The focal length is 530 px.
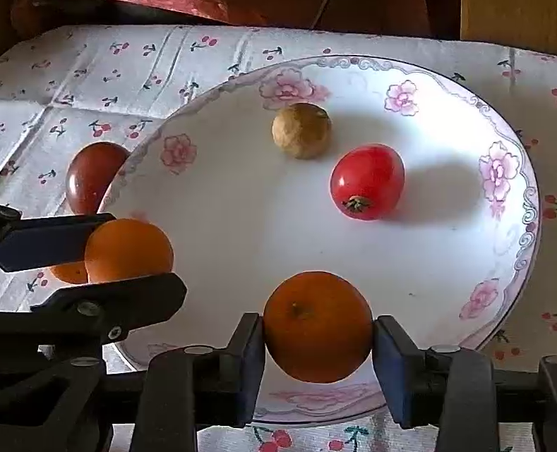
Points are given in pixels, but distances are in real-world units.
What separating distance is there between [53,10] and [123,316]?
356 mm

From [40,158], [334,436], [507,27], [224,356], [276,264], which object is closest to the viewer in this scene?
[224,356]

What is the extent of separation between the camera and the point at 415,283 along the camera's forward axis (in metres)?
0.196

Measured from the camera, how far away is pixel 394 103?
243 millimetres

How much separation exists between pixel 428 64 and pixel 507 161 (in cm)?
9.4

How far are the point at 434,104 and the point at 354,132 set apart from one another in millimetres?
42

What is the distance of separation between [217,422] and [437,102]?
181 millimetres

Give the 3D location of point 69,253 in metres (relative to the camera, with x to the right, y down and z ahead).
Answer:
(-0.079, 0.011, 0.188)

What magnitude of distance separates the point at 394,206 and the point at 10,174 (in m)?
0.240

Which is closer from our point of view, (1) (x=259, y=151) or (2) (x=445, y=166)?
(2) (x=445, y=166)

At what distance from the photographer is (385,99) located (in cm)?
24.5

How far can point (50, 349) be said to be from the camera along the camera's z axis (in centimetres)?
12.5

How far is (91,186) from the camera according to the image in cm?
23.7

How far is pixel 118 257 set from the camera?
0.588 ft

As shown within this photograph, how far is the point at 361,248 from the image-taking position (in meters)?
0.214

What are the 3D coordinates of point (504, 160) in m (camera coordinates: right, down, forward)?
(0.090, -0.026, 0.195)

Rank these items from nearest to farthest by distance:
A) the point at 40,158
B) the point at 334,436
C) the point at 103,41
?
the point at 334,436 → the point at 40,158 → the point at 103,41

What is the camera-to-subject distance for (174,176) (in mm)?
250

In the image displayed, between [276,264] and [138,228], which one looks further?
[276,264]

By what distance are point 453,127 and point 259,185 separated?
9.4 cm

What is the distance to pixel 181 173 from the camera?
252 millimetres

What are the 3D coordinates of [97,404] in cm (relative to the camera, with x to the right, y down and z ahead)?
(-3.2, 3.1, 8.4)

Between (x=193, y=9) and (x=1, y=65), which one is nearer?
(x=193, y=9)
